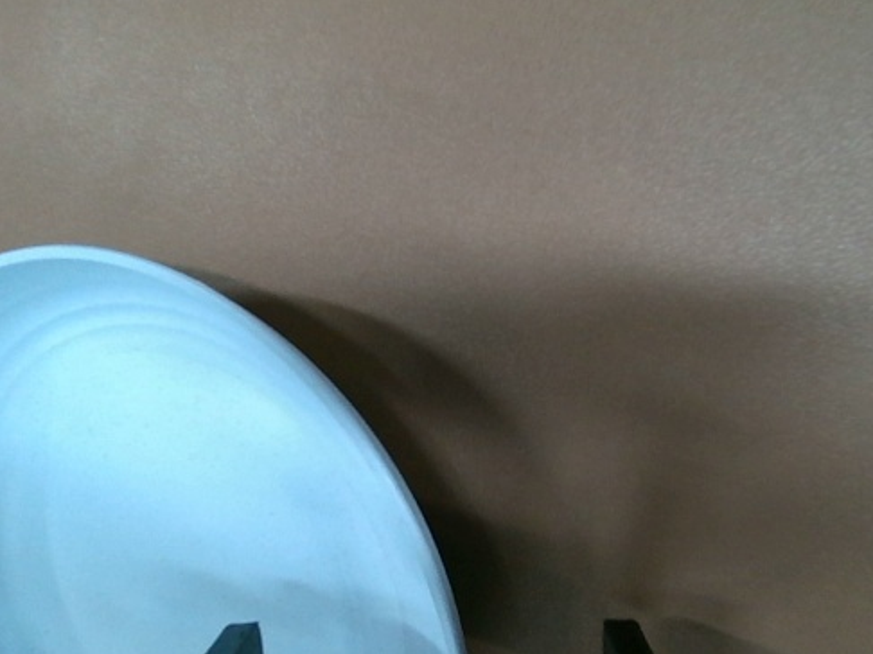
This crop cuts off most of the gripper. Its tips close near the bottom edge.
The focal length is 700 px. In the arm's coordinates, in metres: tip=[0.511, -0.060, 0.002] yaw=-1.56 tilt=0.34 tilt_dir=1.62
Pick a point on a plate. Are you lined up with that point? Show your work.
Plate: pixel (133, 473)
Where the gripper would land: (432, 643)
Error right in the image ≈ -0.095 m
Error up in the image ≈ 0.032 m
Image right, in the arm's axes = (cos(yaw), sin(yaw)) = (cos(-1.56), sin(-1.56)) = (0.011, -1.000)
Image up, in the arm's axes = (-sin(yaw), cos(yaw)) = (1.000, 0.011)
Move = error right × image right + error up × image up = -0.095 × (0.011, -1.000) + 0.032 × (1.000, 0.011) = (0.031, 0.095) m
New position = tip + move = (0.511, -0.060) + (0.031, 0.095) = (0.542, 0.035) m
Distance to move = √(0.031² + 0.095²) = 0.100 m
Lined up (within 0.02 m)? 0.100 ≥ 0.02, so no
